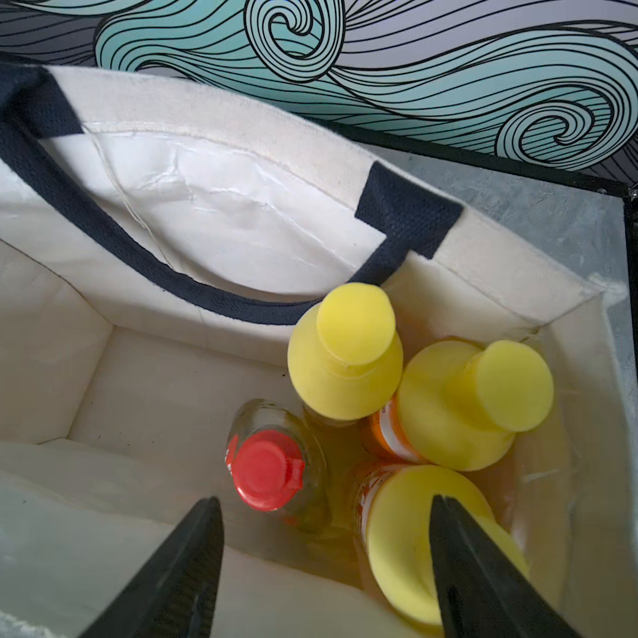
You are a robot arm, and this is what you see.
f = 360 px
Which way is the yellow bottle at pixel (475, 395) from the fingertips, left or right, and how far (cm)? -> 5.0 to the right
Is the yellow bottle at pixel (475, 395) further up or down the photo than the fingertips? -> up
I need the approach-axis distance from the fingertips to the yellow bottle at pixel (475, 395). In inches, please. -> 1.3
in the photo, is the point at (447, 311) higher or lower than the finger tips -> higher
